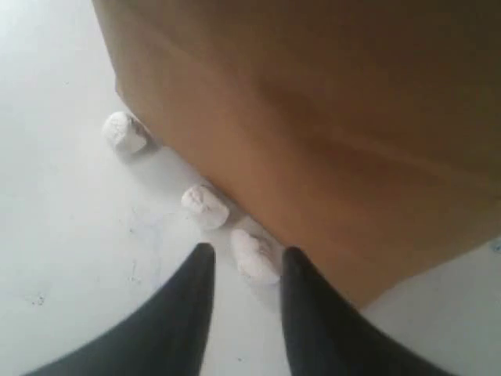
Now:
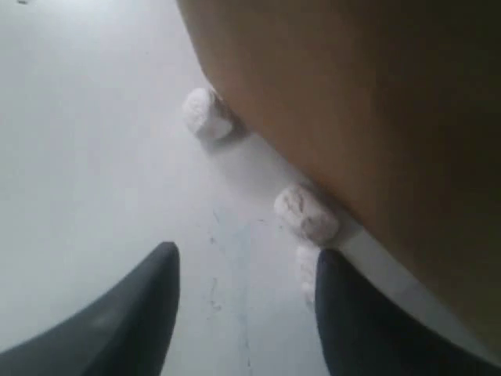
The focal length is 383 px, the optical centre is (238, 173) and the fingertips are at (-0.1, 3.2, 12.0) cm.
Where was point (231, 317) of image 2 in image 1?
[148, 288]
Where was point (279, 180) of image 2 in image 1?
[185, 181]
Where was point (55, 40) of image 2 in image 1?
out of view
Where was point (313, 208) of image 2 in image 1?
[210, 200]
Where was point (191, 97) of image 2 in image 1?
[111, 118]
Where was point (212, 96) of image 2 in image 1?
[129, 119]
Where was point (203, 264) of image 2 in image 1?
[124, 250]
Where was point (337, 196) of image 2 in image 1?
[227, 189]
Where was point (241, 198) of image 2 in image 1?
[154, 197]
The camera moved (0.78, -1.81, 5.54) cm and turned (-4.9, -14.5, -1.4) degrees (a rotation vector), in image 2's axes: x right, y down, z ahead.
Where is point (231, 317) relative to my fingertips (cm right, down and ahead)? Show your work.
In image 1: (148, 288)
Lens distortion: small
Without the rotation = (148, 288) rotated by (4.9, 14.5, 1.4) degrees = (245, 249)
Shift in y = 249 - 317 = -68 px
Pixels from centre = 249 - 173 = 76 px
Depth = (focal length × move down - pixels from centre × move ahead) / shift = (383 × (-1.81) - 76 × 5.54) / (-68) = (-693.23 - 421.04) / (-68) = -1114.27 / (-68) = 16.4 cm
Right of the camera = (x - centre x) × depth / focal length = (231 - 238) × 16.4 / 383 = -0.3 cm
Down from the camera = (y - centre y) × depth / focal length = (317 - 173) × 16.4 / 383 = 6.2 cm
Offset = (right, down, depth) - fingertips = (-0.3, 6.2, 16.4) - (-0.1, 3.2, 12.0) = (-0.2, 3.0, 4.4) cm
Between the fingers? no
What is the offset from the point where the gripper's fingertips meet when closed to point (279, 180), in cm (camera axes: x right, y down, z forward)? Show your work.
In image 1: (185, 181)
Lens distortion: small
Without the rotation = (185, 181) rotated by (4.9, 14.5, 1.4) degrees = (283, 148)
Shift in y = 148 - 180 = -32 px
Pixels from centre = 148 - 173 = -25 px
Depth = (focal length × move down - pixels from centre × move ahead) / shift = (383 × (-1.81) - (-25) × 5.54) / (-32) = (-693.23 - (-138.5)) / (-32) = -554.73 / (-32) = 17.3 cm
Right of the camera = (x - centre x) × depth / focal length = (279 - 238) × 17.3 / 383 = 1.9 cm
Down from the camera = (y - centre y) × depth / focal length = (180 - 173) × 17.3 / 383 = 0.3 cm
Offset = (right, down, depth) - fingertips = (1.9, 0.3, 17.3) - (-0.1, 3.2, 12.0) = (2.0, -2.9, 5.3) cm
Between the fingers? no
